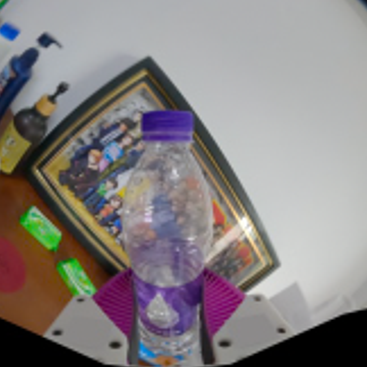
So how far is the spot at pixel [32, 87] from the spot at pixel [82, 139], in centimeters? 24.0 centimeters.
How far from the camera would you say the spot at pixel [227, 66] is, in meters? 0.388 meters.
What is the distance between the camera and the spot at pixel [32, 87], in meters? 0.335 meters.
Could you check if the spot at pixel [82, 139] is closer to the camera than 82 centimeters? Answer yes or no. Yes.
